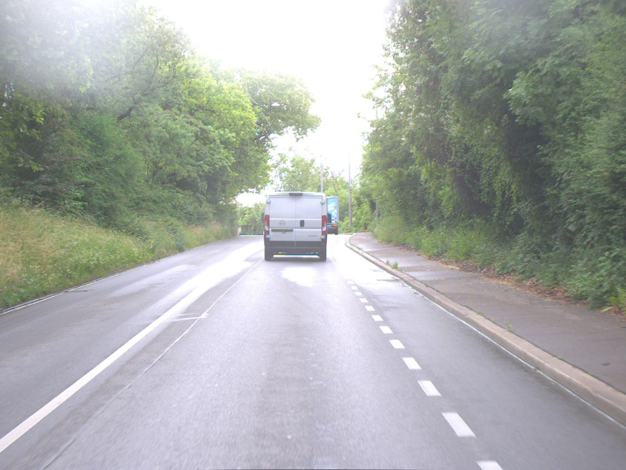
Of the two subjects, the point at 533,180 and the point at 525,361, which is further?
the point at 533,180

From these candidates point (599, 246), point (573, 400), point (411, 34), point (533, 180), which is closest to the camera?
point (573, 400)

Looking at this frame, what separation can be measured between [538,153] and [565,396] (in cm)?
1411

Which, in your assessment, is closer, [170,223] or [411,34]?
[411,34]

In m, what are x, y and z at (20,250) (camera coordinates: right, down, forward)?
(-6.41, 0.34, 29.39)

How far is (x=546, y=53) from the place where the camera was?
22677 mm

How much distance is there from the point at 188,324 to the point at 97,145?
30171 mm

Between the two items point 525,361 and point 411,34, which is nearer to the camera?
point 525,361

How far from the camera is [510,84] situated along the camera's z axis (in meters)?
22.8

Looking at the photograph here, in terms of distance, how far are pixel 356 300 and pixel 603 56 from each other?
607 cm

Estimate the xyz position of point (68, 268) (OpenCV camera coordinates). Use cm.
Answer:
(-587, 79, 3217)

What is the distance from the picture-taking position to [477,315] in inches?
748

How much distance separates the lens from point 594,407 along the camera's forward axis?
10.8m

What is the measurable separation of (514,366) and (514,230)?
18.9 meters

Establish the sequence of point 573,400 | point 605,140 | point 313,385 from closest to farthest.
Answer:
point 573,400
point 313,385
point 605,140

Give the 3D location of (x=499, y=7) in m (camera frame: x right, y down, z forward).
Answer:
(3.51, -4.24, 25.18)

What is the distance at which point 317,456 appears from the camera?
338 inches

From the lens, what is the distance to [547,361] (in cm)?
1326

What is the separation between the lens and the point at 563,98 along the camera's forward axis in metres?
22.5

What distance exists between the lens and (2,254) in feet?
90.3

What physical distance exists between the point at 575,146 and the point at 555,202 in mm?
4262

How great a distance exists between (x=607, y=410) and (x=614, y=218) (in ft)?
31.2

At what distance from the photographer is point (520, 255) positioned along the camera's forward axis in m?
28.9
